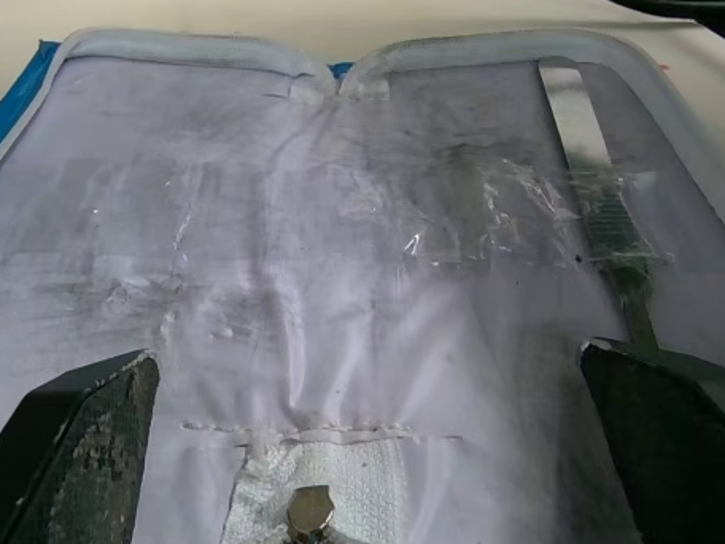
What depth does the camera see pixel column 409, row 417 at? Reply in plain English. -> 0.098 metres.
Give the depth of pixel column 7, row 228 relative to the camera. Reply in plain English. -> Depth: 0.135 metres.
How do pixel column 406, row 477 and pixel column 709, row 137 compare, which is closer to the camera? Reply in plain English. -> Closer: pixel column 406, row 477
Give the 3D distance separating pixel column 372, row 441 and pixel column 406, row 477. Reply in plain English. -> About 0.008 metres, straight-line.
